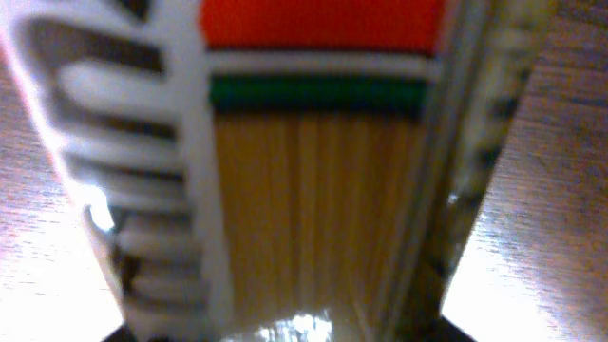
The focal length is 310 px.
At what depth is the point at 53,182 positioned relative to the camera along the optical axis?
85mm

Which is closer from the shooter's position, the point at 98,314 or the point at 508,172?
the point at 508,172

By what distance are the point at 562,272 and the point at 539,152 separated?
46mm

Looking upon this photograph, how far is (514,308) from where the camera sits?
4.07 inches

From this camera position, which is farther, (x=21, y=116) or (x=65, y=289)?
(x=65, y=289)

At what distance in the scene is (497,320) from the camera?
107 millimetres

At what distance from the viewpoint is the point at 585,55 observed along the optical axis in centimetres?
6.5

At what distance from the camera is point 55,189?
0.09 metres

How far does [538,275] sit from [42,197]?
0.15m

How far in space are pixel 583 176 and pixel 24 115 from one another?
142mm

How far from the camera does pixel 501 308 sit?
10.4cm

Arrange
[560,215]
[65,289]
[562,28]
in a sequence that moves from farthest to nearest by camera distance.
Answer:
[65,289] → [560,215] → [562,28]

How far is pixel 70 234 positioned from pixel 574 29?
13.9 cm

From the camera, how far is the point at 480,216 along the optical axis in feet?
0.28

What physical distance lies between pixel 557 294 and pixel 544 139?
0.194ft

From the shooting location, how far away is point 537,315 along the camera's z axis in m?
0.10

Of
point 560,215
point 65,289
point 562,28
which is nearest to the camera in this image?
point 562,28

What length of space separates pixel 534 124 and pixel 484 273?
4.9 cm

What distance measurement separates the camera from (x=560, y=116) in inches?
2.80

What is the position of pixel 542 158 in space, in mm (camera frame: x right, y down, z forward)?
(60, -3, 76)

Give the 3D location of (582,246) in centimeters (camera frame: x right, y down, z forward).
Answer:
(8.2, 2.2, 9.0)

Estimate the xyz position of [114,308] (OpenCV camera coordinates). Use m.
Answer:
(-0.068, 0.049, 0.109)

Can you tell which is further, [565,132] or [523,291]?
[523,291]
